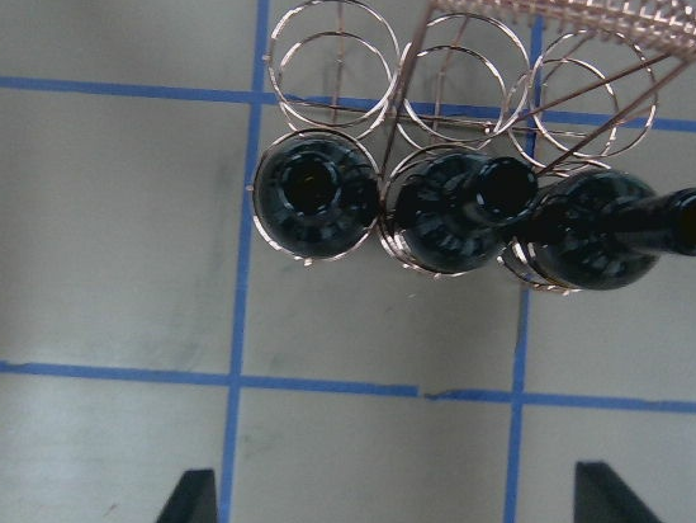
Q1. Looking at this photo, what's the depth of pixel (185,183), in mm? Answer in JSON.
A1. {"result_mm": 493}

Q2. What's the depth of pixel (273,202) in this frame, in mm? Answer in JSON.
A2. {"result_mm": 324}

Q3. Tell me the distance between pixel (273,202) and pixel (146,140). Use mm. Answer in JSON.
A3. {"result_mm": 223}

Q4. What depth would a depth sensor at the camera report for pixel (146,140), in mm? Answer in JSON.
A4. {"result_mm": 493}

